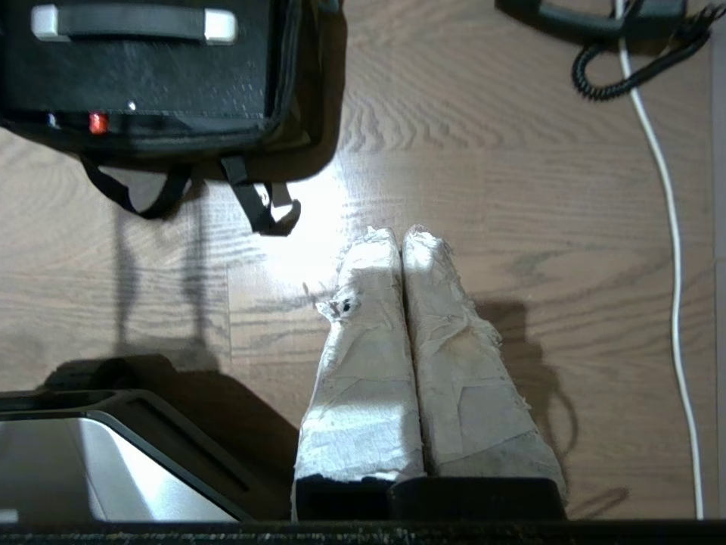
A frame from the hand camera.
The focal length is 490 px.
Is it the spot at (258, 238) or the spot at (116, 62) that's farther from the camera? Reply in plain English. The spot at (258, 238).
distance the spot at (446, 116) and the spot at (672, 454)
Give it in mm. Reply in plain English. 517 millimeters
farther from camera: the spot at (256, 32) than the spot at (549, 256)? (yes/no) no
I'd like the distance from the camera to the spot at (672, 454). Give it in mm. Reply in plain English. Its depth is about 622 millimeters.
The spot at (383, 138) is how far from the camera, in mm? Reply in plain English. The depth is 613 millimeters.
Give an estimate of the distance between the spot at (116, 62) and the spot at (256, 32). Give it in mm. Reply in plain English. Somewhere around 139 millimeters.
